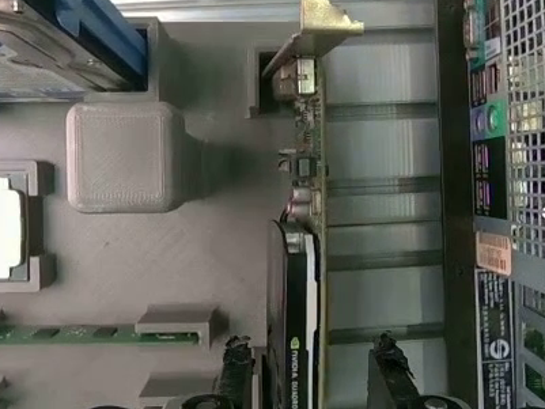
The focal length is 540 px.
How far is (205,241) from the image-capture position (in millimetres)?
280

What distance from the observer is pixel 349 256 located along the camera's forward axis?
0.286m

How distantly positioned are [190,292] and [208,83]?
4.28 inches

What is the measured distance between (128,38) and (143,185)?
3.95 inches

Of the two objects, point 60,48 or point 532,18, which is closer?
point 60,48

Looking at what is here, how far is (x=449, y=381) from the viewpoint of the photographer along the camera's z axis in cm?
27.6

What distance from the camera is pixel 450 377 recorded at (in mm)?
275

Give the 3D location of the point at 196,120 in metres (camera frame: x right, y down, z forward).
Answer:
(-0.039, -0.043, 0.276)

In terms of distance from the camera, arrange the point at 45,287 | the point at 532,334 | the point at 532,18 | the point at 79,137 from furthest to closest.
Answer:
the point at 45,287 > the point at 532,334 > the point at 532,18 > the point at 79,137

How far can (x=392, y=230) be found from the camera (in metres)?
0.285

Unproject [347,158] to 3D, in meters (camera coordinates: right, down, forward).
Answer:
(0.040, -0.025, 0.284)

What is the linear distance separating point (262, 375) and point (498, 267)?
4.73 inches

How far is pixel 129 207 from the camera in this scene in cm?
14.0

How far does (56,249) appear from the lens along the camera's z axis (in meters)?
0.279

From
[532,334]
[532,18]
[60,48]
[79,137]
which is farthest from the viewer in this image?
[532,334]

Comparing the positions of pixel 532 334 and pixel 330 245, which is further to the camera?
pixel 330 245

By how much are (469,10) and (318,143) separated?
11.8 centimetres

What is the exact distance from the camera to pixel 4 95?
0.249 metres

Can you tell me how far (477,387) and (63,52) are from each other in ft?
0.809

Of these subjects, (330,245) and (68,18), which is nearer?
(68,18)

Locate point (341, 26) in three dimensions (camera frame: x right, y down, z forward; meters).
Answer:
(0.021, -0.053, 0.158)

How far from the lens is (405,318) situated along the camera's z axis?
0.940 ft

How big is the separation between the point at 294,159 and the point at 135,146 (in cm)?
8.9
